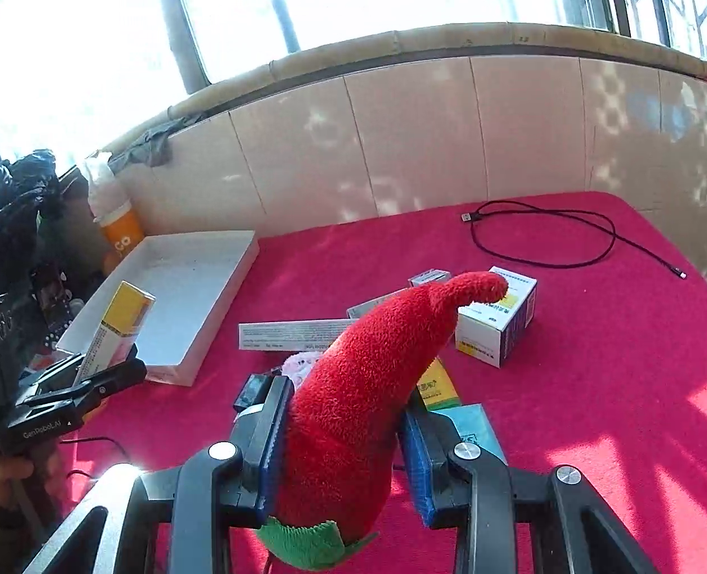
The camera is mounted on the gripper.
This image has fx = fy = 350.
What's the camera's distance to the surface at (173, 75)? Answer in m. 0.624
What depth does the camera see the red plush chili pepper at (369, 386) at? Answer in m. 0.098
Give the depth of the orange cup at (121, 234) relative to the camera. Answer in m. 0.558
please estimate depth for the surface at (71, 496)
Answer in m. 0.251
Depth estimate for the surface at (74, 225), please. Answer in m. 0.636
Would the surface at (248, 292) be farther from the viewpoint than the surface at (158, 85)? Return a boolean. False
